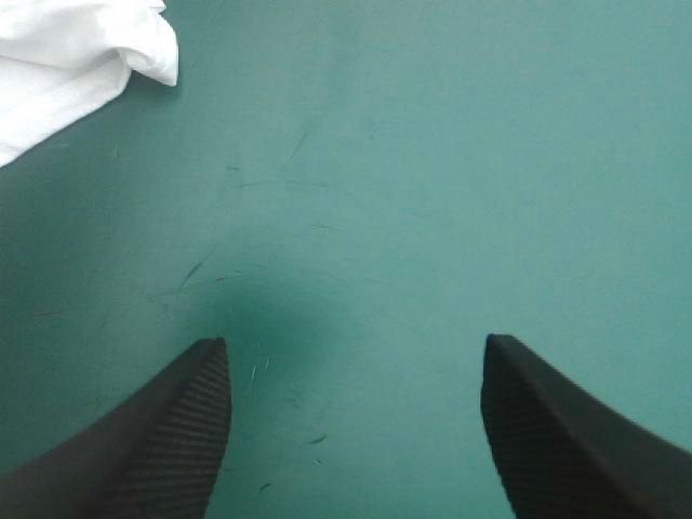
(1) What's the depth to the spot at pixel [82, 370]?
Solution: About 24.7cm from the camera.
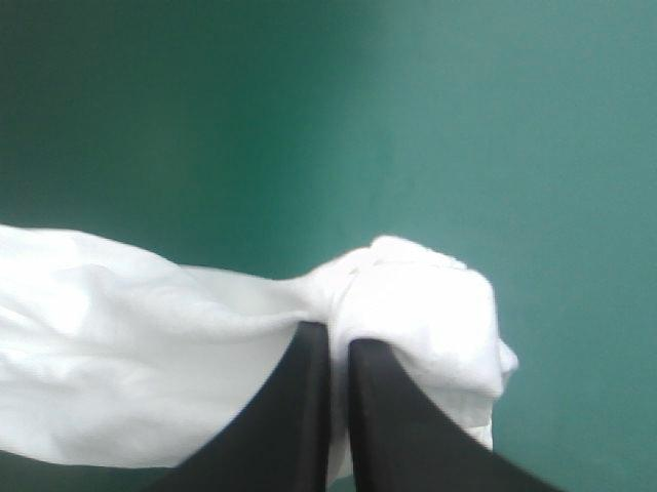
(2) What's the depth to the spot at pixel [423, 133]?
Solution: About 43.7cm from the camera.
